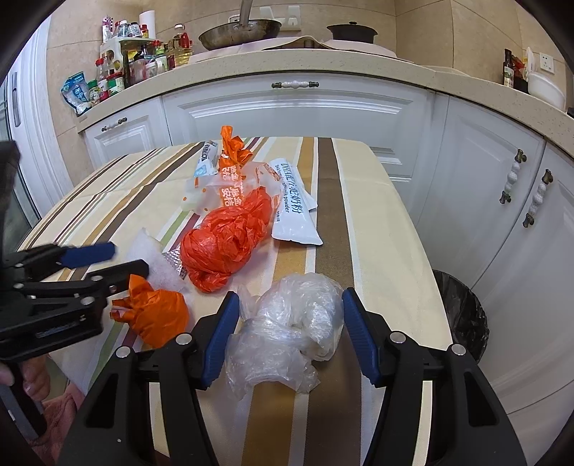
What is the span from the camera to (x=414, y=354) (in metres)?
0.062

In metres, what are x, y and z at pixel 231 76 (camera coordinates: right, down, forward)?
(-0.151, -0.424, 0.437)

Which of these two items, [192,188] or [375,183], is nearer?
[192,188]

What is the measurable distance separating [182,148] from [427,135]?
2.281 ft

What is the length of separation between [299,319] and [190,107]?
636 millimetres

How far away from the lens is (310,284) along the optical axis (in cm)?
11.7

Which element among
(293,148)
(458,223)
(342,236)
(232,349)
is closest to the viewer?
(232,349)

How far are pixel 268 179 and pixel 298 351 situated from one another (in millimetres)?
163

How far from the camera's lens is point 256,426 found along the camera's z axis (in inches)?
3.37

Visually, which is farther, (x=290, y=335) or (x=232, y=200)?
(x=232, y=200)

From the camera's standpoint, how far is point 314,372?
99 mm

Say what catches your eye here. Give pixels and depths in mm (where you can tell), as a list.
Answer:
- crumpled clear bag [291, 330]
- black-lined bin [463, 315]: 376 mm
- white powder pouch [294, 208]: 200 mm
- table [387, 222]: 209 mm

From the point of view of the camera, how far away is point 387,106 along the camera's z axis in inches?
19.18

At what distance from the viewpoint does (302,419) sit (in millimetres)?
89

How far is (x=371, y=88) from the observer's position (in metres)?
0.453

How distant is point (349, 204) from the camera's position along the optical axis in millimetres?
235

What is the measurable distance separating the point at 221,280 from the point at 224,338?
67mm

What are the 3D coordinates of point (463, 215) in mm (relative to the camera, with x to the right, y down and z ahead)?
(441, -63, 429)
